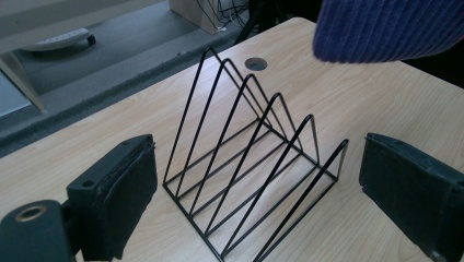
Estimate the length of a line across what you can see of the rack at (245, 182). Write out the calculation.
Real span ≈ 23.4 cm
Edges: (179, 128), (305, 215)
Span in the image = sqrt((305 - 179)^2 + (215 - 128)^2) = 153 px
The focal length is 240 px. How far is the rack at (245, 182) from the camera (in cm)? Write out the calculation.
Distance = focal length * real span / span in the image = 240 * 23.4 / 153 = 36.7 cm
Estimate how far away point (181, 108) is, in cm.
42.8
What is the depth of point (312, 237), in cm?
29.0
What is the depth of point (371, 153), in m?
0.088
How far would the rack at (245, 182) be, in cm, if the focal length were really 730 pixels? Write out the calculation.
Distance = focal length * real span / span in the image = 730 * 23.4 / 153 = 111.6 cm
